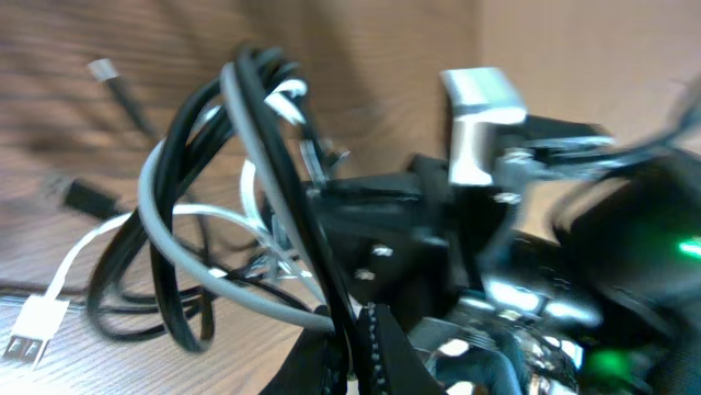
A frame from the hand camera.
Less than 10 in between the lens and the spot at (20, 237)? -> yes
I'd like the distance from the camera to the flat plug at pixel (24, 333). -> approximately 7.4 in
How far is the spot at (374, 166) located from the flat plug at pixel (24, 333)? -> approximately 14.3 in
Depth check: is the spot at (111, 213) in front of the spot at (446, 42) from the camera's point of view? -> yes
